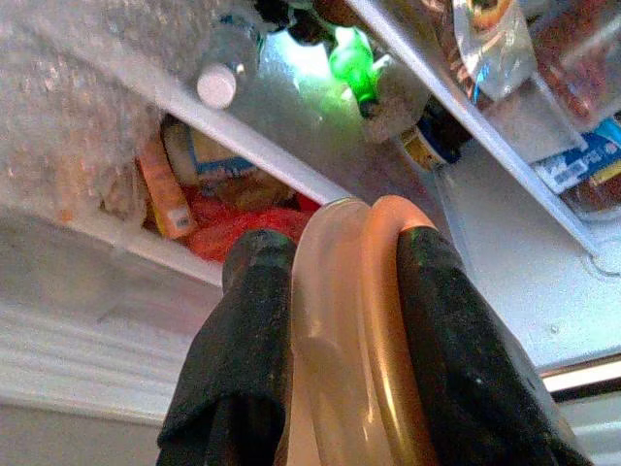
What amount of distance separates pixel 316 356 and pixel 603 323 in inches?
20.33

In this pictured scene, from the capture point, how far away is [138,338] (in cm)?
69.3

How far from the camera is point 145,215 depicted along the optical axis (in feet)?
1.573

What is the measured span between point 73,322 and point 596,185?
0.754 m

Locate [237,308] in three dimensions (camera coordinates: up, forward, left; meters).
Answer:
(-0.013, 0.067, 0.013)

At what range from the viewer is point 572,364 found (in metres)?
0.465

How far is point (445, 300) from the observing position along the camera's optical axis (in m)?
0.067

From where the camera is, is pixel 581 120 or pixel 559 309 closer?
pixel 581 120

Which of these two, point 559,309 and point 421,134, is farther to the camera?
point 421,134

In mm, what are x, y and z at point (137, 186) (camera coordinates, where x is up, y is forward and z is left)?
(53, 468, 211)

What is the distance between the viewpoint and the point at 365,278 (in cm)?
7.5

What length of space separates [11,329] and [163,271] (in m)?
0.274

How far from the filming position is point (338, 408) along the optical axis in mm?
68

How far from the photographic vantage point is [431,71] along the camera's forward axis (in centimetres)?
27.3

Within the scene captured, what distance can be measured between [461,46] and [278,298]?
260 mm

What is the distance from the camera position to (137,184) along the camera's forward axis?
0.468 metres

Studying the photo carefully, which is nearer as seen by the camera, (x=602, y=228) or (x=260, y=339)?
(x=260, y=339)

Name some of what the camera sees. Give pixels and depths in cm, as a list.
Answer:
- container (349,329): 7.1 cm
